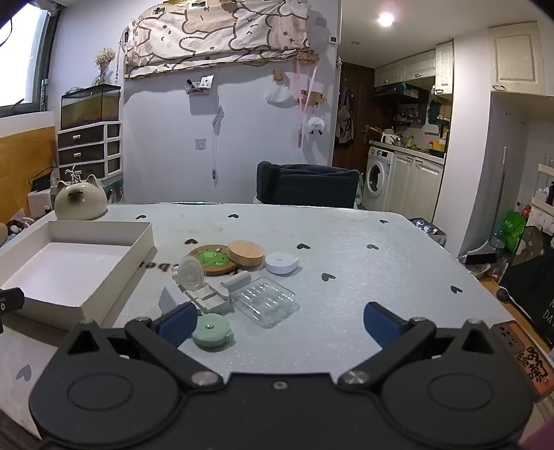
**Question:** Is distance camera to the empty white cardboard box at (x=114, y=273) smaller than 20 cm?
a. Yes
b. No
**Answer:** b

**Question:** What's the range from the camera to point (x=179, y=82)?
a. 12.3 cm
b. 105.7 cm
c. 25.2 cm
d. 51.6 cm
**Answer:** b

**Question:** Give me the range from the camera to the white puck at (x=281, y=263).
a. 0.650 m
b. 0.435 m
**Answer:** b

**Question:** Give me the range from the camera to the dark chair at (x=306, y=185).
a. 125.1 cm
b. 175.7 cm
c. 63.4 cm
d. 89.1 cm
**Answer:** d

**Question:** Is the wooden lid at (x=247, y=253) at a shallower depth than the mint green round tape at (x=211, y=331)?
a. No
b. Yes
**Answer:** a

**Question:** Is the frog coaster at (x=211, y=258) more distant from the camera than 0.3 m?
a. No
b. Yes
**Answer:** b

